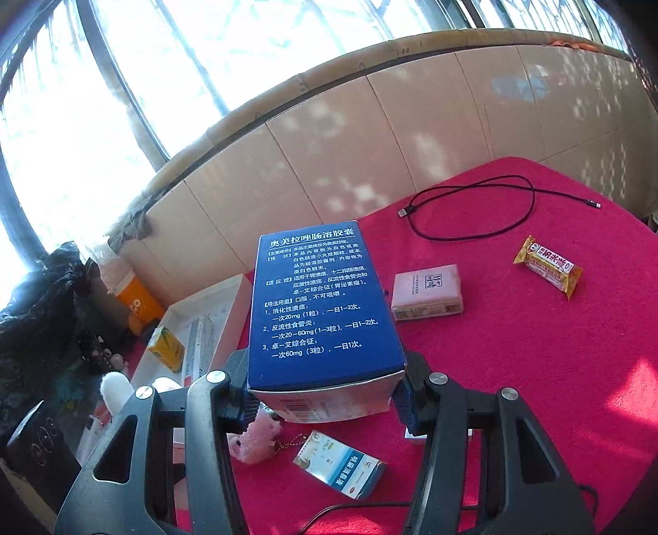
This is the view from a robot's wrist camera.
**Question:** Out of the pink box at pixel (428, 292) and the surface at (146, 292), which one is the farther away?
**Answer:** The more distant is the surface at (146, 292).

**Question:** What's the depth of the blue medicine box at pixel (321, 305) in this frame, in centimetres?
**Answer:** Looks like 9.1 cm.

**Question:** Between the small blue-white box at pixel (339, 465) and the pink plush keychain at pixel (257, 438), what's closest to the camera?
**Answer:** Going with the small blue-white box.

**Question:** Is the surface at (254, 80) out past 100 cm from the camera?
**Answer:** No.

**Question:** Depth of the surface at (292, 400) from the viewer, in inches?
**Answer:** Depth: 3.0 in.

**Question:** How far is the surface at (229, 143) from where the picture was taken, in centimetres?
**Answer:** 42.8 cm, roughly.

